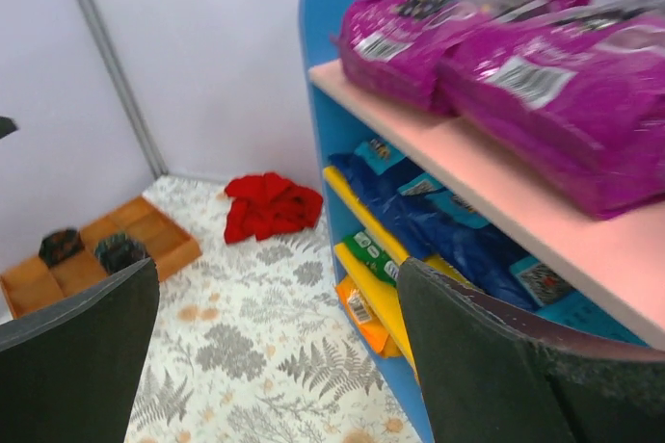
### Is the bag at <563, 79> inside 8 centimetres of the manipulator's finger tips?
Nope

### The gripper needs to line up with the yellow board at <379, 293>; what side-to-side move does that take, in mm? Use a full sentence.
The TCP must translate sideways to align with the yellow board at <379, 293>, by 126 millimetres right.

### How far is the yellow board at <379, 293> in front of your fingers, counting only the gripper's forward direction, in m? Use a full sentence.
Along where the gripper points, the separation between its tips and the yellow board at <379, 293> is 0.181 metres.

